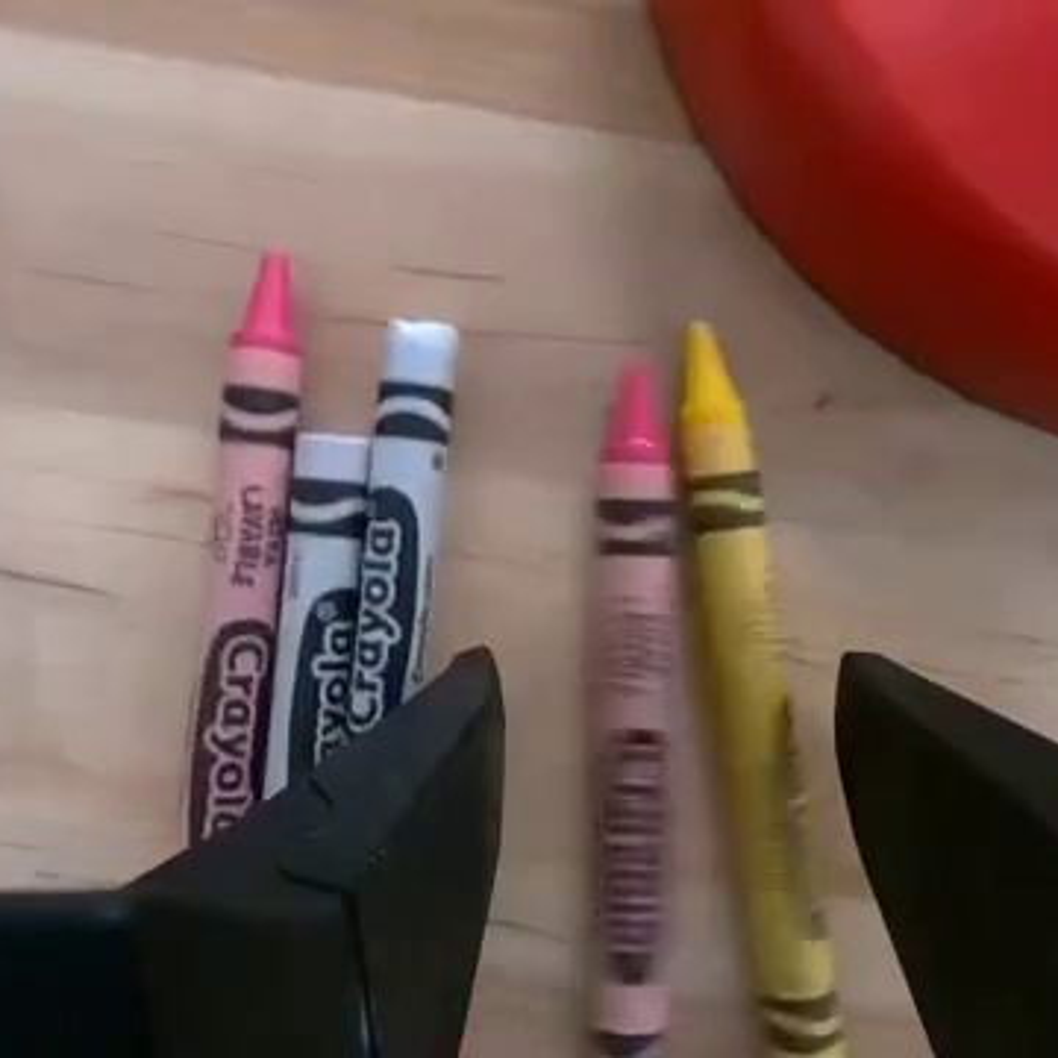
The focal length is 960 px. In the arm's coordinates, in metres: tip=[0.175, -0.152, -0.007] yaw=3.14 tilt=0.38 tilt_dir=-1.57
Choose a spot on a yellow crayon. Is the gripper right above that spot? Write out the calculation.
Yellow crayon: pixel (789, 944)
Where the gripper would land: (683, 685)
Error right in the image ~ 0.012 m
Error up in the image ~ -0.030 m
Image right, in the arm's axes = (cos(yaw), sin(yaw)) = (cos(3.14), sin(3.14)) = (-1.000, 0.002)
Image up, in the arm's axes = (-sin(yaw), cos(yaw)) = (-0.002, -1.000)
Move = error right * image right + error up * image up = 0.012 * (-1.000, 0.002) + (-0.030) * (-0.002, -1.000) = (-0.012, 0.030) m
Target = tip + move = (0.175, -0.152) + (-0.012, 0.030) = (0.163, -0.122) m
Length of the move = sqrt((-0.012)**2 + 0.030**2) = 0.032 m
Lined up (within 0.02 m)? 0.032 >= 0.02, so no
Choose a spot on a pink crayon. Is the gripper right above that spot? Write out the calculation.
Pink crayon: pixel (265, 348)
Where the gripper would land: (683, 685)
Error right in the image ~ -0.048 m
Error up in the image ~ 0.040 m
Image right, in the arm's axes = (cos(yaw), sin(yaw)) = (cos(3.14), sin(3.14)) = (-1.000, 0.002)
Image up, in the arm's axes = (-sin(yaw), cos(yaw)) = (-0.002, -1.000)
Move = error right * image right + error up * image up = -0.048 * (-1.000, 0.002) + 0.040 * (-0.002, -1.000) = (0.048, -0.040) m
Target = tip + move = (0.175, -0.152) + (0.048, -0.040) = (0.223, -0.192) m
Length of the move = sqrt(0.048**2 + (-0.040)**2) = 0.062 m
Lined up (within 0.02 m)? 0.062 >= 0.02, so no
